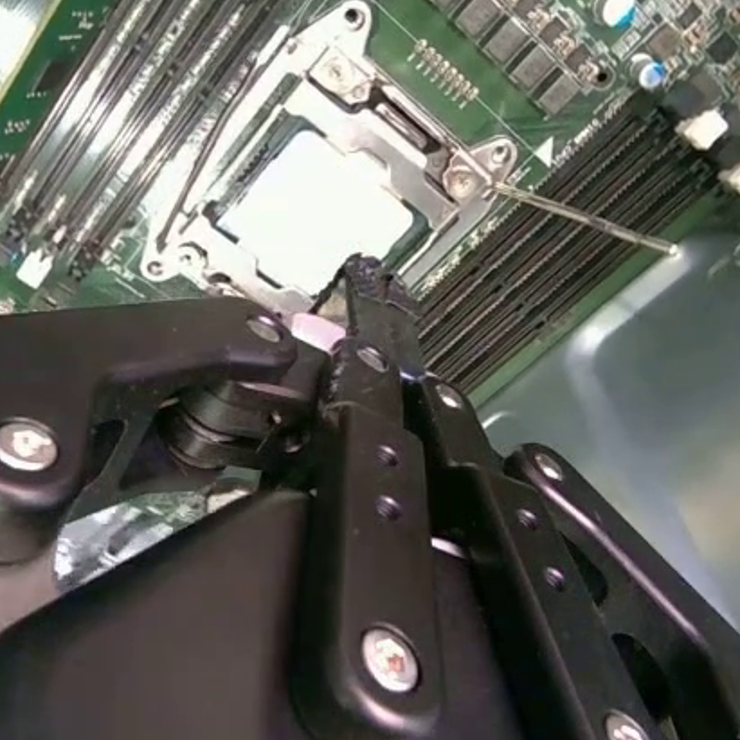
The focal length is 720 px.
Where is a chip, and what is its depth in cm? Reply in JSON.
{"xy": [510, 38], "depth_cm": 18.0}
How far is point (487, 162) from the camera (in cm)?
20.4
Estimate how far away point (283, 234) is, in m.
0.21
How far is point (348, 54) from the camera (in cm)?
18.7
